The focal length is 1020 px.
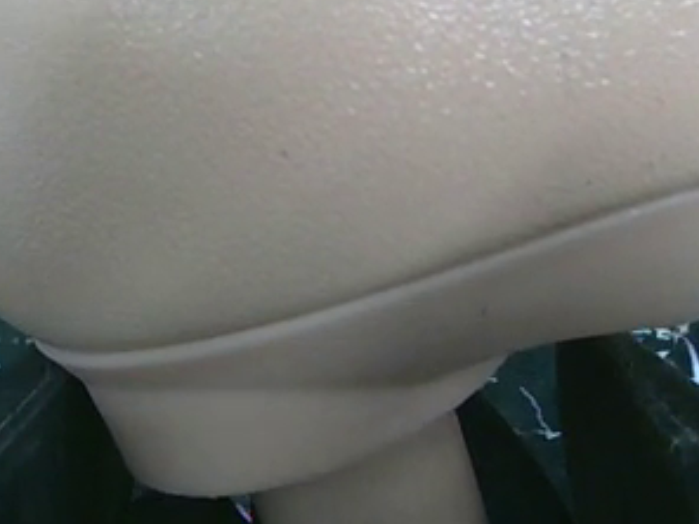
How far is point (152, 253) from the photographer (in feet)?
0.289

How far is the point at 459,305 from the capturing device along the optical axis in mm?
91

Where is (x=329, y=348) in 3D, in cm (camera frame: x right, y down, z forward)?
(-0.2, 0.8, 9.3)

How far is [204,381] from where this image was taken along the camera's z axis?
0.097m

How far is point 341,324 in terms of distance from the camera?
0.300 ft

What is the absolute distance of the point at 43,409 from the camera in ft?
0.340

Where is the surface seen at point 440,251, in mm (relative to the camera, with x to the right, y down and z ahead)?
(8, -1, 88)

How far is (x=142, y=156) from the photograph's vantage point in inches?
3.29

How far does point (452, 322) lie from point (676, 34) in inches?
1.24

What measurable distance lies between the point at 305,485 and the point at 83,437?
0.084 feet

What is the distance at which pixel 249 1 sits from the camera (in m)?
0.078

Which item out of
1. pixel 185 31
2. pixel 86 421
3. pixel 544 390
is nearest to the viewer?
pixel 185 31

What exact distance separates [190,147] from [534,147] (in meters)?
0.028

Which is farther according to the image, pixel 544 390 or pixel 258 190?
pixel 544 390

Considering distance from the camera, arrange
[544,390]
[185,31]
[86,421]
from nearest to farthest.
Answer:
[185,31], [86,421], [544,390]

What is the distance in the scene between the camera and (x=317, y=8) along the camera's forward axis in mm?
78

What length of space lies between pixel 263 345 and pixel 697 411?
44 millimetres

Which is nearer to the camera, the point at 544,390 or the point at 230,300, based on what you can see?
the point at 230,300

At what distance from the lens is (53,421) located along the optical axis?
0.106 metres

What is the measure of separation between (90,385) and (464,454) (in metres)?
0.044

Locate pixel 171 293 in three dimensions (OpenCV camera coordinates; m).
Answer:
(-0.016, 0.003, 0.090)
